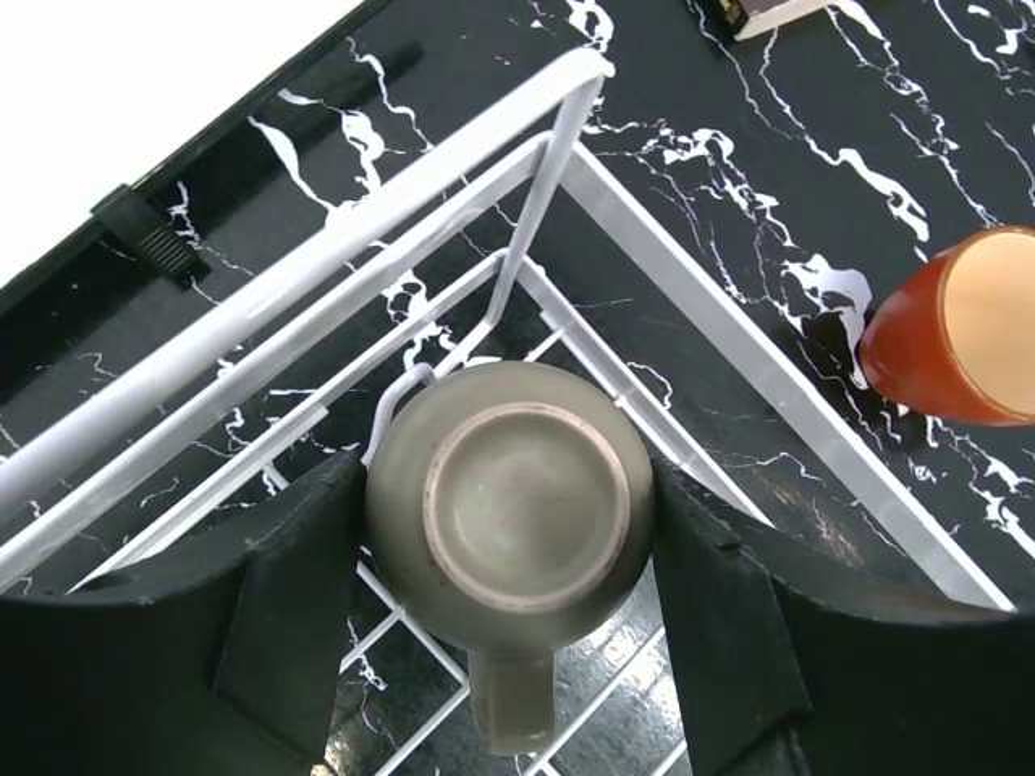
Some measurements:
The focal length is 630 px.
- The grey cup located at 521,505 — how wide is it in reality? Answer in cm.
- It measures about 5.5 cm.
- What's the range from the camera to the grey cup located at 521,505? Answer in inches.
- Roughly 4.6 in from the viewpoint.
